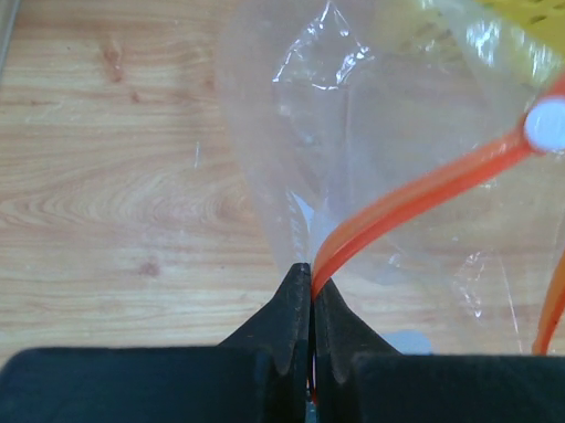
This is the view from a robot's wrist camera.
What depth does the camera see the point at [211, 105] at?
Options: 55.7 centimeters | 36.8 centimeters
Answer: 36.8 centimeters
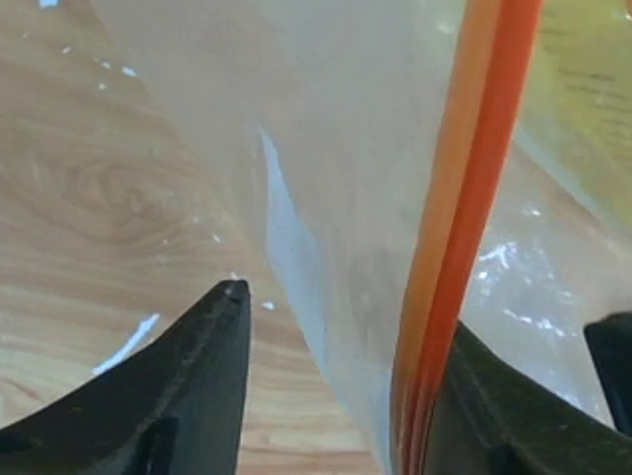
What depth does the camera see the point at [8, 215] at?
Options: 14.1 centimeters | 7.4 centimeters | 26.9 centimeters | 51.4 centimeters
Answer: 26.9 centimeters
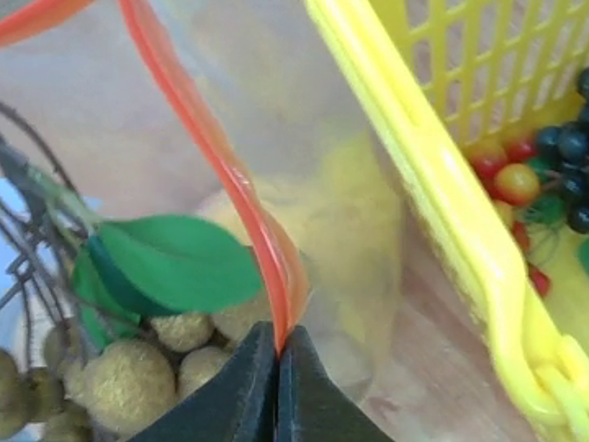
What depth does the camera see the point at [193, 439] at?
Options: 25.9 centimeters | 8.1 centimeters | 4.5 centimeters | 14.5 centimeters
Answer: 8.1 centimeters
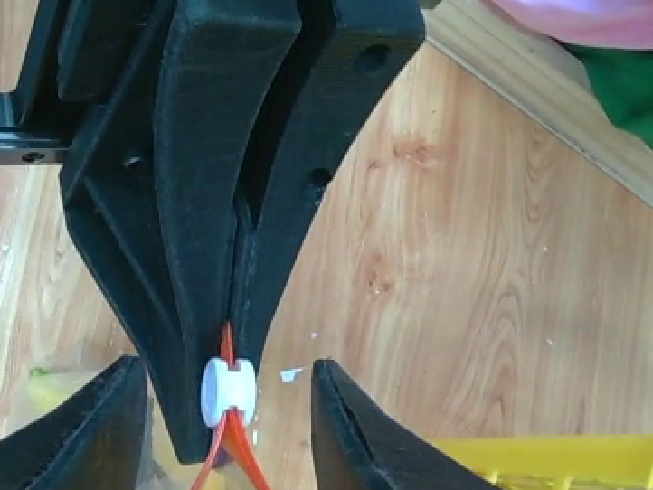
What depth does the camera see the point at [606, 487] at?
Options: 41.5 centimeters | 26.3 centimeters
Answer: 26.3 centimeters
